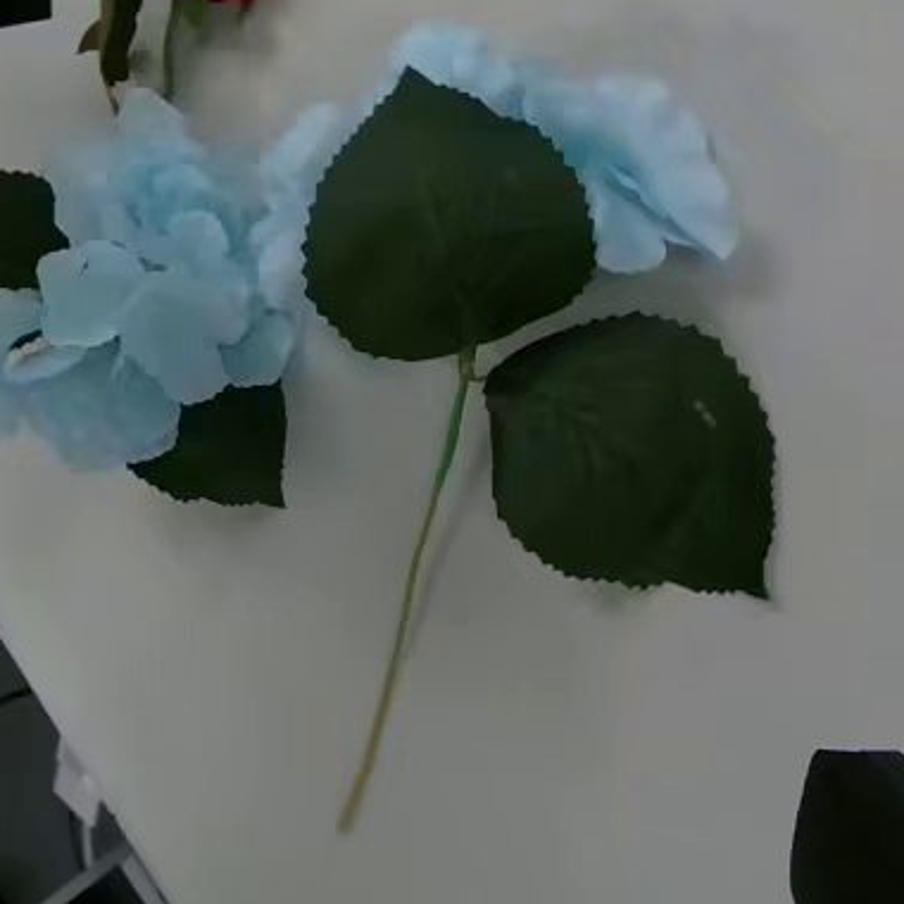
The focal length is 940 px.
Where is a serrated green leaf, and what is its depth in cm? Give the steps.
Location: (633, 450)
Opposite edges: (494, 449), (774, 457)
Apparent size = √((774 - 494)² + (457 - 449)²) = 280 px
Physical size ≈ 8.5 cm
Depth = focal length × physical size / apparent size = 940 × 8.5 / 280 = 28.5 cm
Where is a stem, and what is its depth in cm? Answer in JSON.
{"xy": [348, 821], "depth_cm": 38.0}
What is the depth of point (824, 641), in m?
0.273
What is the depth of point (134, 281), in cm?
37.3
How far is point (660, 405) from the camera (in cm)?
28.4
